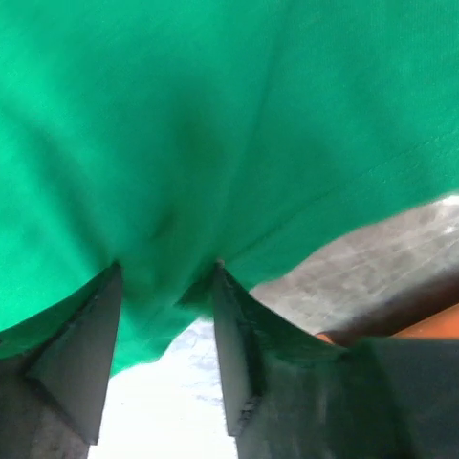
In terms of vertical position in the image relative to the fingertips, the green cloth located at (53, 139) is further up.
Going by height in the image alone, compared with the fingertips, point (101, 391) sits lower.
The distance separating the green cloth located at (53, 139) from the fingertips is 2.7 inches.
